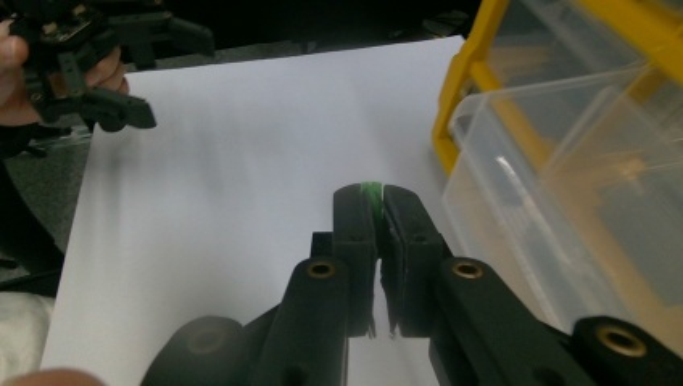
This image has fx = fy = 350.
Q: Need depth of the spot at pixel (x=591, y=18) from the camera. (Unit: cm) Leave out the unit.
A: 18
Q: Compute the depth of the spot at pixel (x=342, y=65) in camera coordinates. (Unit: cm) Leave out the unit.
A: 48
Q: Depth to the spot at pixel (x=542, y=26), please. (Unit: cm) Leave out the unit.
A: 22
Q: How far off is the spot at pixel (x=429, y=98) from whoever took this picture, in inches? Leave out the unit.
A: 17
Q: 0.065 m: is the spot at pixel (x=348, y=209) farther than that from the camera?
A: yes
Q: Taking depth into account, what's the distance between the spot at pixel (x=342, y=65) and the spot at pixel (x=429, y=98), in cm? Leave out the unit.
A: 13
